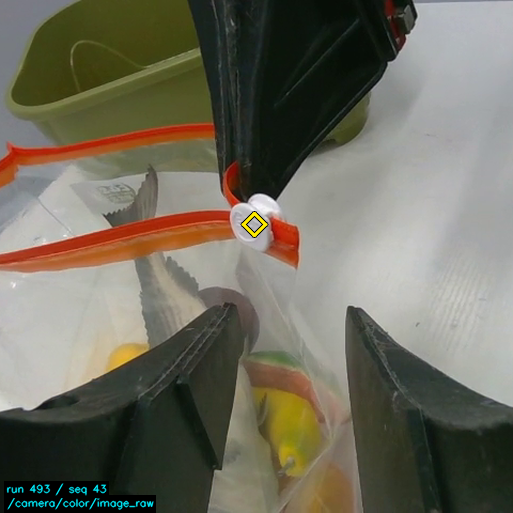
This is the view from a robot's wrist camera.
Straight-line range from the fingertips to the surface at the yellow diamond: 1.2in.
